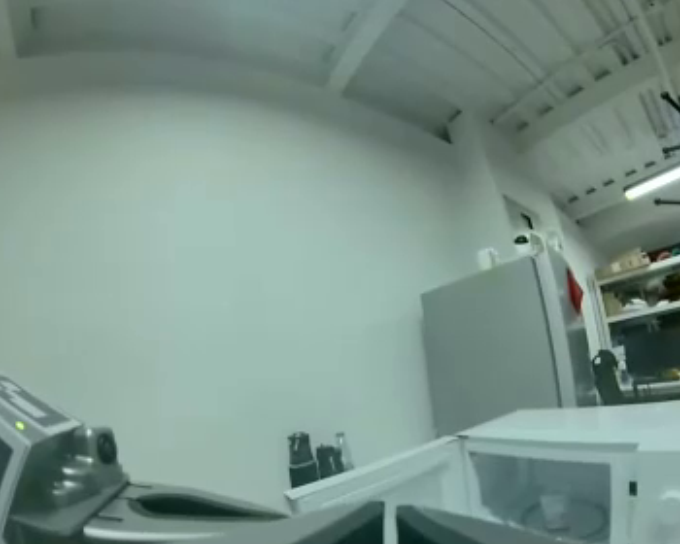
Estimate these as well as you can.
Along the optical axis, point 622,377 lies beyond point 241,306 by 85.9 cm.
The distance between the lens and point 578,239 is 274.6 cm.
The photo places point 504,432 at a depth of 42.7 cm.
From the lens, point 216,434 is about 77.3 cm away.
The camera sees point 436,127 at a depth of 204.7 cm.
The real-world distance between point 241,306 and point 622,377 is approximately 313.6 cm.
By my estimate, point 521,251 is 101.6 cm from the camera.
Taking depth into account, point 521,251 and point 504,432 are 80.6 cm apart.
